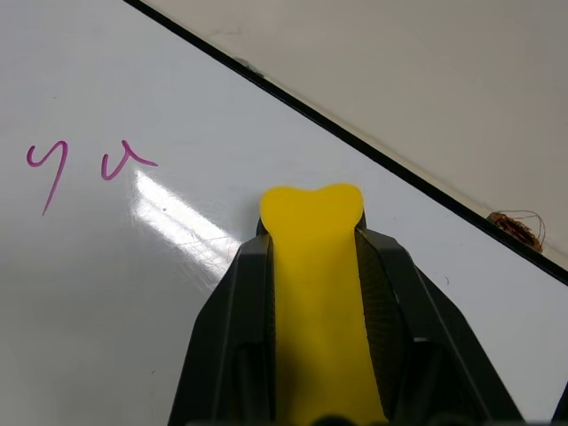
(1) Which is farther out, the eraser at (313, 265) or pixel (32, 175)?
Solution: pixel (32, 175)
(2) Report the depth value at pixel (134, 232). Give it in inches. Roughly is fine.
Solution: 5 in
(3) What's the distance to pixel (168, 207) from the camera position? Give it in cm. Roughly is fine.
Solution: 13 cm
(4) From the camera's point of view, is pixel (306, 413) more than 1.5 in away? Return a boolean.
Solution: true
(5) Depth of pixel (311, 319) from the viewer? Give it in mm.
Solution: 92 mm
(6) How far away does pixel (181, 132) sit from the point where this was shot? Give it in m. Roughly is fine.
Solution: 0.14 m
